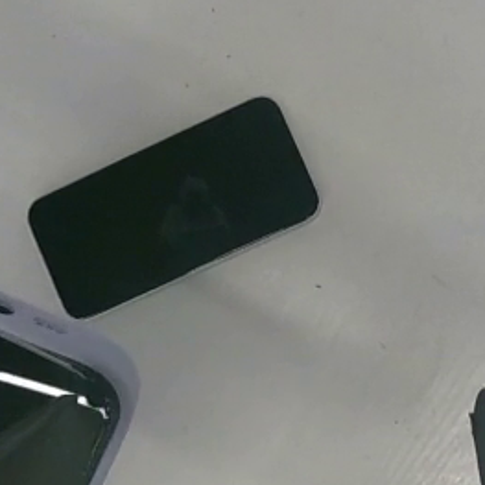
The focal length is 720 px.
Based on the photo, the length of the phone at (220,185) is estimated at 0.144 m.
The width across the phone at (220,185) works out to 0.067 m.
In camera coordinates, the phone at (220,185) has a depth of 0.369 m.
